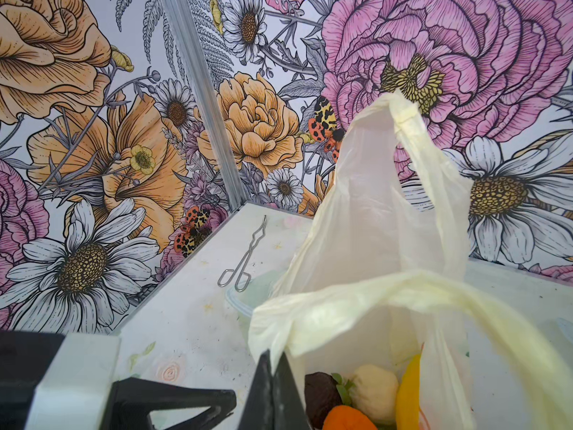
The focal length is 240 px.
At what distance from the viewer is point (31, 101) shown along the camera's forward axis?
1.267 ft

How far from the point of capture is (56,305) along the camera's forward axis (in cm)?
45.6

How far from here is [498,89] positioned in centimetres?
37.8

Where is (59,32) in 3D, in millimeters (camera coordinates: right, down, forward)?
(-388, -293, 405)

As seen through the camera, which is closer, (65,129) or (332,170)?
(65,129)

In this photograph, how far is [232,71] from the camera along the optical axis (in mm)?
593

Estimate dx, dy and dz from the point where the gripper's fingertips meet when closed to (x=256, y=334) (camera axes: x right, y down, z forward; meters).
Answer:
(-0.006, -0.008, 0.007)

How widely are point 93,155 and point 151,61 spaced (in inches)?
9.20

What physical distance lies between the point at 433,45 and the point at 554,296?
440 millimetres

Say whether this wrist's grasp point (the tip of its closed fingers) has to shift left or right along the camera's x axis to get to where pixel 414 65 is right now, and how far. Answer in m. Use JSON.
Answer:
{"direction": "right", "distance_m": 0.210}

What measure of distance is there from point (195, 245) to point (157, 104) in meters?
0.378

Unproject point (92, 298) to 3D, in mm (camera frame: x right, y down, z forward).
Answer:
(-440, 177, 512)

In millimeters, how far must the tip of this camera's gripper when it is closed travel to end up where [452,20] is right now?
475

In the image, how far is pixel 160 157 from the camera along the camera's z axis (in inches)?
23.20

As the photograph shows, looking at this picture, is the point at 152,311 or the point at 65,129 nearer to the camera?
the point at 65,129

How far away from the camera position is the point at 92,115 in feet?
1.511

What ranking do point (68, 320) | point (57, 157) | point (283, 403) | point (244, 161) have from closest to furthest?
point (283, 403)
point (57, 157)
point (68, 320)
point (244, 161)

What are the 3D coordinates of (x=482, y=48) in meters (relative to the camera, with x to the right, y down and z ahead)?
(0.270, -0.215, 0.365)

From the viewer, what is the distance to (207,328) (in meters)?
0.479

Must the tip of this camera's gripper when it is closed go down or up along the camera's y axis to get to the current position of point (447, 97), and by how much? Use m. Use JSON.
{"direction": "up", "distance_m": 0.229}

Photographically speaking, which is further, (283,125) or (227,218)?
(227,218)

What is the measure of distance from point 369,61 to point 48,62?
1.800ft

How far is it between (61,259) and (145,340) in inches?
8.96

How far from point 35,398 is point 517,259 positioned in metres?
0.676

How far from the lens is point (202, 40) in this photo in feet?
1.930

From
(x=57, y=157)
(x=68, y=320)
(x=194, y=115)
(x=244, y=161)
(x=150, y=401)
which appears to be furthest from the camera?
(x=244, y=161)

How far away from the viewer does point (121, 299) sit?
1.862 feet
